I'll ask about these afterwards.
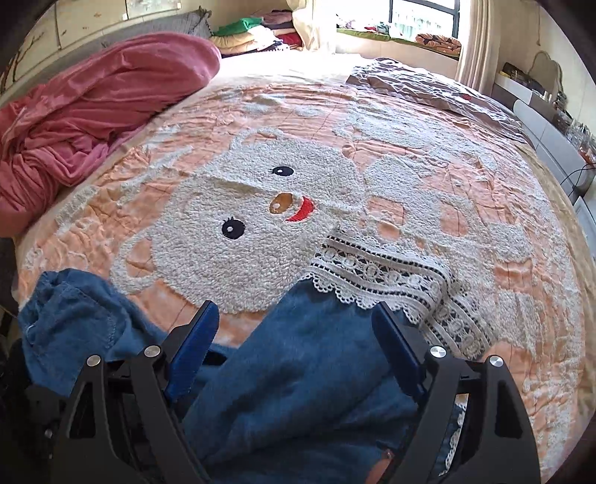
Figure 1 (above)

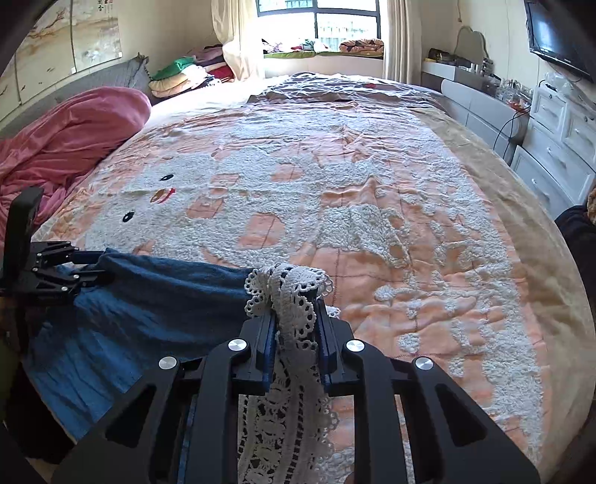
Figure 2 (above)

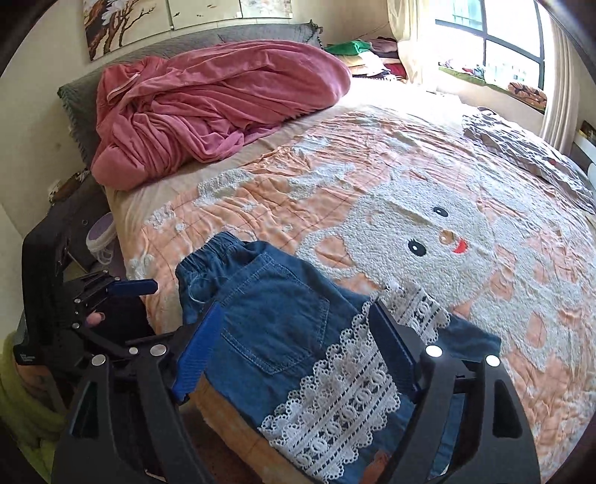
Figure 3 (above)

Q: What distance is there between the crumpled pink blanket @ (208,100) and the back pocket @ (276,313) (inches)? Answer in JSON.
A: {"answer_in": 25.4}
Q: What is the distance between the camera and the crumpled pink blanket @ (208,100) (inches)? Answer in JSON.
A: {"answer_in": 21.7}
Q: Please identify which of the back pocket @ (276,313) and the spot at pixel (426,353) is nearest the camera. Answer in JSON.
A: {"answer": "spot at pixel (426,353)"}
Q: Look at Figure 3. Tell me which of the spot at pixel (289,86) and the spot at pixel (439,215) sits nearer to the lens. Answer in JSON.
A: {"answer": "spot at pixel (439,215)"}
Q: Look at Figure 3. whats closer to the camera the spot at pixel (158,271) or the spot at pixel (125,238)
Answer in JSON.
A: {"answer": "spot at pixel (158,271)"}
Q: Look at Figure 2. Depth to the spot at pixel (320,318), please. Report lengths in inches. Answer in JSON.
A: {"answer_in": 3.7}
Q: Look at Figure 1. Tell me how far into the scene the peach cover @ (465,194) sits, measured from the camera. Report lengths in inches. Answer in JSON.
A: {"answer_in": 10.1}
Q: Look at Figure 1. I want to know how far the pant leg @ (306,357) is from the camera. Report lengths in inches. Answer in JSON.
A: {"answer_in": 5.3}
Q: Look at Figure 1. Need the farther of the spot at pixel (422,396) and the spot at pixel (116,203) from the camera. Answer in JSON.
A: {"answer": "spot at pixel (116,203)"}
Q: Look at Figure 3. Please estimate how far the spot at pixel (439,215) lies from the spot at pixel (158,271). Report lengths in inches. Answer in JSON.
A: {"answer_in": 18.4}
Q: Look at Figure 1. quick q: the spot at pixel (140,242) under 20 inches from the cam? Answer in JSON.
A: {"answer": true}
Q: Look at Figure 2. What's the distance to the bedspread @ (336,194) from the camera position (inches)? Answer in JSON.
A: {"answer_in": 10.6}
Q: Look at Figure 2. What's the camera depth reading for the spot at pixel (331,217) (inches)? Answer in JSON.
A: {"answer_in": 9.5}
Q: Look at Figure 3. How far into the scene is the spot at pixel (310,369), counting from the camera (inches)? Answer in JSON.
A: {"answer_in": 7.4}
